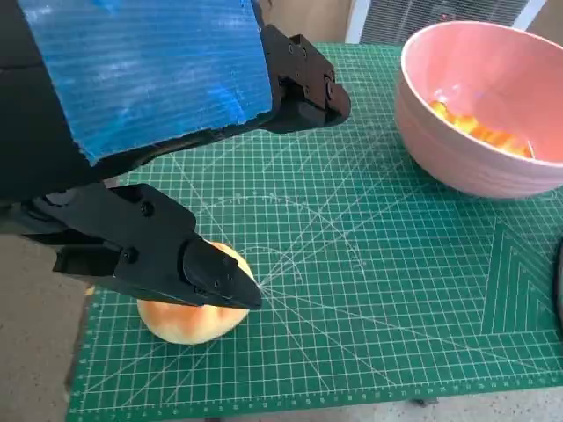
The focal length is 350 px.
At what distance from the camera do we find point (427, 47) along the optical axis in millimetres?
325

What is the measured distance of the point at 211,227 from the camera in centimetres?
28.8

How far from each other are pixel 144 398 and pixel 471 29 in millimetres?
423

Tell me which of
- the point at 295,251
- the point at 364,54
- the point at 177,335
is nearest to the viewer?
the point at 177,335

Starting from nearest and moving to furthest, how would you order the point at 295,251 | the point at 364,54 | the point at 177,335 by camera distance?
the point at 177,335 → the point at 295,251 → the point at 364,54

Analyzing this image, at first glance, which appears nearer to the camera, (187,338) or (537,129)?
(187,338)

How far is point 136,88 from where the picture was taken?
0.184ft

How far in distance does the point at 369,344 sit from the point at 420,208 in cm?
13.8

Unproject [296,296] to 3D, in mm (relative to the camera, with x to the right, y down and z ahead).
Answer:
(12, 63, 262)

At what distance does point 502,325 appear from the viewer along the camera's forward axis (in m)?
0.264

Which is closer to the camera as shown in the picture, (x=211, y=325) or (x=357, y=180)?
(x=211, y=325)

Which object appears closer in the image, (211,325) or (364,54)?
(211,325)

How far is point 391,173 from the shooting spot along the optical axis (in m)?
0.339

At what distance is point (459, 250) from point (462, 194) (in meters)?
0.064

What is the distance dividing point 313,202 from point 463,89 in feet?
0.703

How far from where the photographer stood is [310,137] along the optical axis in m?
0.356

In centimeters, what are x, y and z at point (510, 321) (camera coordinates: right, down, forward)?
(17.9, 8.4, 26.6)

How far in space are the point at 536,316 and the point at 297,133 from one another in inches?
10.33

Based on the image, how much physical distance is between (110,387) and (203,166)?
0.191 meters

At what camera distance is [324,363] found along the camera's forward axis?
0.779ft

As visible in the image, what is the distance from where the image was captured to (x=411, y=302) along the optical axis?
0.267m

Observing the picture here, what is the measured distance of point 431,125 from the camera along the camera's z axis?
0.834ft

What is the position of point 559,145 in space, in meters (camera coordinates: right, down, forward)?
(0.260, -0.063, 0.319)
